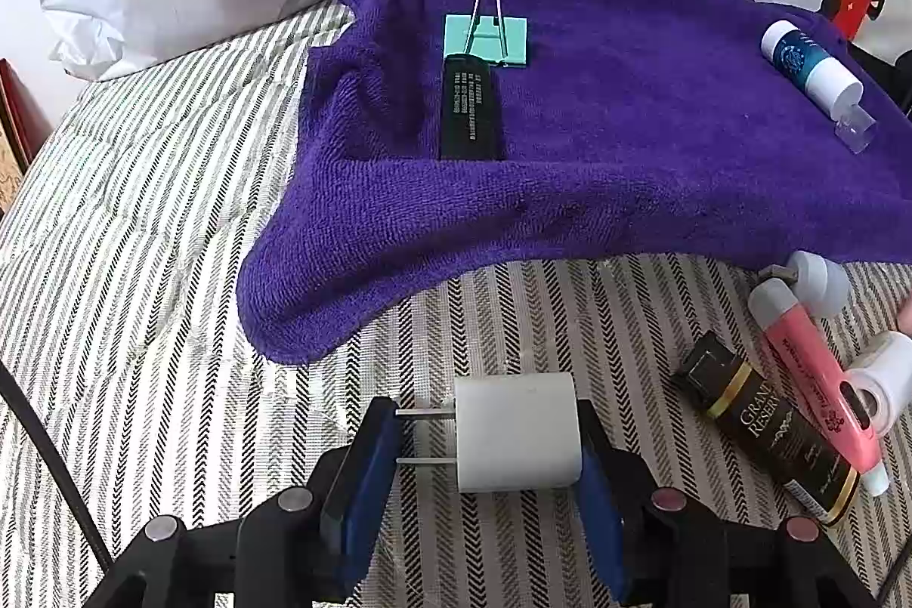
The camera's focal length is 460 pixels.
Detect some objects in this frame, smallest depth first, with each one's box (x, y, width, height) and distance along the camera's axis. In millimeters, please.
1. pink highlighter: [748, 279, 141, 217], 117 mm
2. white and blue bottle: [761, 20, 114, 133], 211 mm

